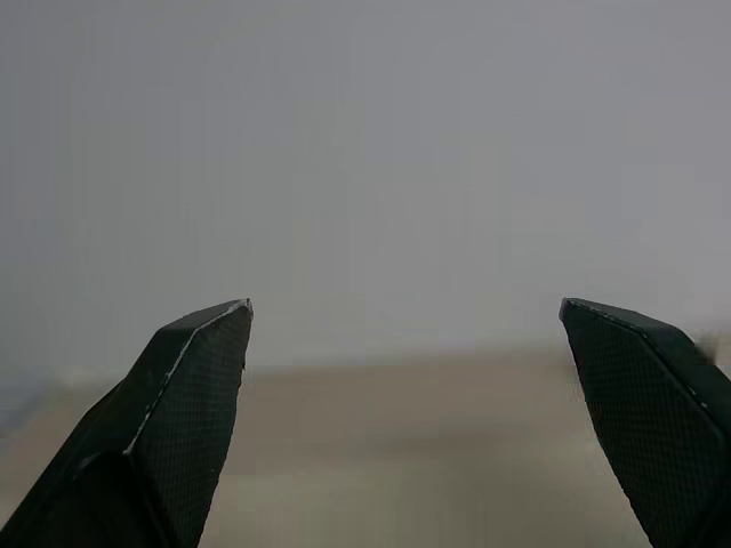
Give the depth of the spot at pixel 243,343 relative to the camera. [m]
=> approx. 0.098 m
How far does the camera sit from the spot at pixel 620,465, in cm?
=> approx. 7.8 cm
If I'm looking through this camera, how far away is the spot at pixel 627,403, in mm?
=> approx. 76 mm
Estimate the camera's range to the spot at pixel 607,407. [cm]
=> approx. 8.3 cm
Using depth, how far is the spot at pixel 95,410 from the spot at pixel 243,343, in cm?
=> approx. 3.9 cm
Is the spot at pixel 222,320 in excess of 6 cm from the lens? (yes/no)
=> yes
